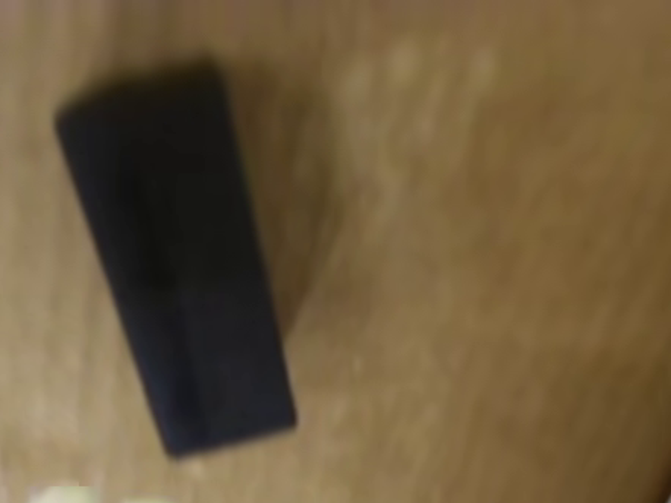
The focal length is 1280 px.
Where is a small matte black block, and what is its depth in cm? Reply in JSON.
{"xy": [149, 143], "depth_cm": 11.7}
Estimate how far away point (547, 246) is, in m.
0.140
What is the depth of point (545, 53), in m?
0.132
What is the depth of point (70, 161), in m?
0.118
